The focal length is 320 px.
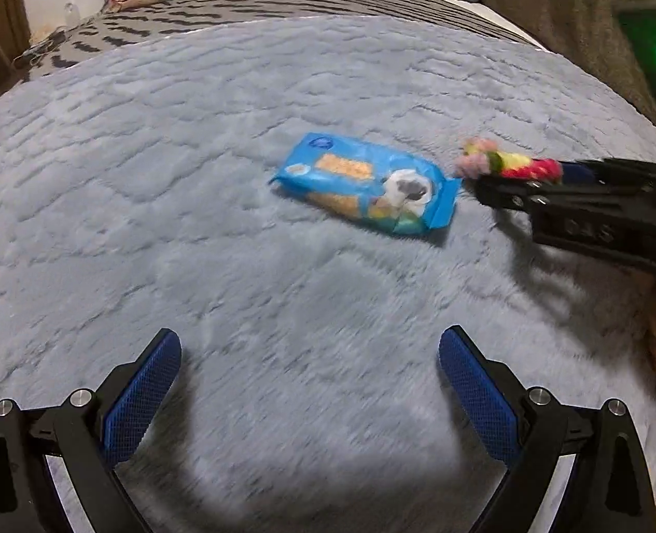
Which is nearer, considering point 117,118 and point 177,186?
point 177,186

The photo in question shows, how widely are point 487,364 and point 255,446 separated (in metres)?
0.082

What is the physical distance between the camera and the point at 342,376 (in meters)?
0.117

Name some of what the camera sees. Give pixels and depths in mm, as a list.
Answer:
- grey-blue fuzzy blanket (155, 165): 180 mm
- blue snack packet (372, 191): 155 mm

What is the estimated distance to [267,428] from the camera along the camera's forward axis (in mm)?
104

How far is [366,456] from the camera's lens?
99 mm

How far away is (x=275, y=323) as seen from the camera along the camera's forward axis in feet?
0.419

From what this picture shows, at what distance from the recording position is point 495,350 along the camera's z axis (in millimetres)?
122

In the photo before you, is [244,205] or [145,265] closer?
[145,265]

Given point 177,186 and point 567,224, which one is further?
point 177,186

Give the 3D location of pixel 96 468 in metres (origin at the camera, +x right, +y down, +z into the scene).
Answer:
(-0.046, 0.043, 0.042)

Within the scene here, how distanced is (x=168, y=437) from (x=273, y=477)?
0.136ft

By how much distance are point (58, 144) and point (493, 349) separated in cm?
34.8

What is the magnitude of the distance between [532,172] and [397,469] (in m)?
0.168

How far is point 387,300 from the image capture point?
13.6 centimetres

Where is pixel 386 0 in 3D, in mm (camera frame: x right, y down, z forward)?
(192, -797, 706)

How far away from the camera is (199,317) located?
126 mm

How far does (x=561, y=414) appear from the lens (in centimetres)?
5.9
